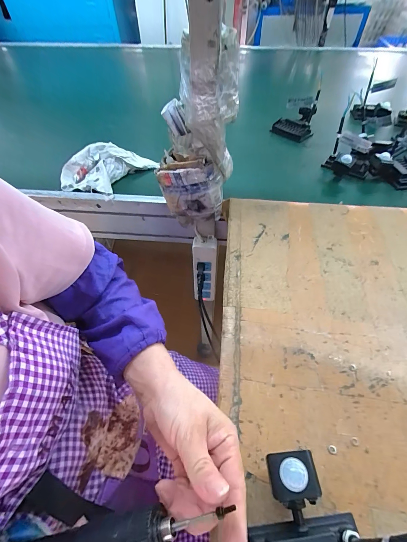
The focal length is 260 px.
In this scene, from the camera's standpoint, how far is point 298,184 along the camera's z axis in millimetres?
677

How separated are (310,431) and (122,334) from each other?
0.788 feet

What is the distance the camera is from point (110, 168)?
641mm

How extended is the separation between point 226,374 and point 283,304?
14.0 centimetres

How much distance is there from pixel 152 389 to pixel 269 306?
8.63 inches

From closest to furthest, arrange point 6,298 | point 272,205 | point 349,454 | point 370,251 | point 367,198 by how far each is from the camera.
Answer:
1. point 6,298
2. point 349,454
3. point 370,251
4. point 272,205
5. point 367,198

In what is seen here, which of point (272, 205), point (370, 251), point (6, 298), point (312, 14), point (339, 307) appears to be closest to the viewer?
point (6, 298)

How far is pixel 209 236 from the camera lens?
612mm

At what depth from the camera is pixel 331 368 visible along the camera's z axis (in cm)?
34.2

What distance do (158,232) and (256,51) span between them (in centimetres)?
144.5

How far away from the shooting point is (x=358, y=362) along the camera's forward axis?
1.137ft

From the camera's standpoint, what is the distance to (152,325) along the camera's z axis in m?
0.292

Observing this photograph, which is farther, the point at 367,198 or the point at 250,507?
the point at 367,198

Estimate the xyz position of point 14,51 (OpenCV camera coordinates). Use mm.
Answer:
(-1424, -1653, 1988)

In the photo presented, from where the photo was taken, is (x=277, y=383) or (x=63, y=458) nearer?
(x=63, y=458)

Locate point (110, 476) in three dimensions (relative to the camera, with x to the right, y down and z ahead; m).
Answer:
(-0.120, 0.264, 0.340)

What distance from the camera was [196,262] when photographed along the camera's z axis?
64.1 centimetres

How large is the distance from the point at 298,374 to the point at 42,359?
0.288 meters

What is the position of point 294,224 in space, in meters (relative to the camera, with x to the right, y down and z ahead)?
(0.174, -0.089, 0.507)

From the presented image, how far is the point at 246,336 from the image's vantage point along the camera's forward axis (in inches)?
14.52

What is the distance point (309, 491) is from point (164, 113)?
555mm

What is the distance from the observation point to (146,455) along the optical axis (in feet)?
1.313

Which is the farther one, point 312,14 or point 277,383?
point 312,14
